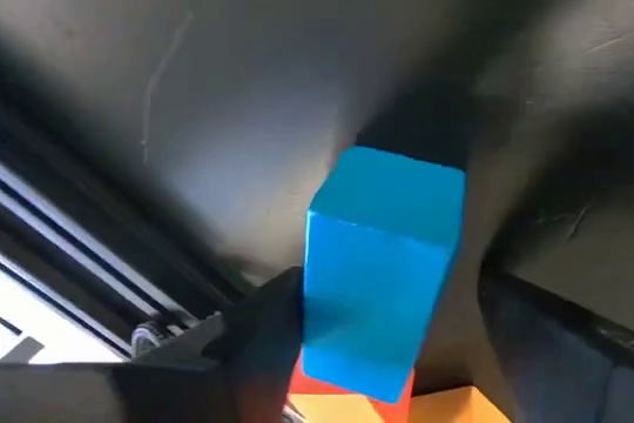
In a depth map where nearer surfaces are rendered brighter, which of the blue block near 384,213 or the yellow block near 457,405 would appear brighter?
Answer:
the blue block
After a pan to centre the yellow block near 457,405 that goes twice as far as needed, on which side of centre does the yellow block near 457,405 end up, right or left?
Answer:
left
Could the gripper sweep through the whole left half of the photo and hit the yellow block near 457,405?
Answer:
no
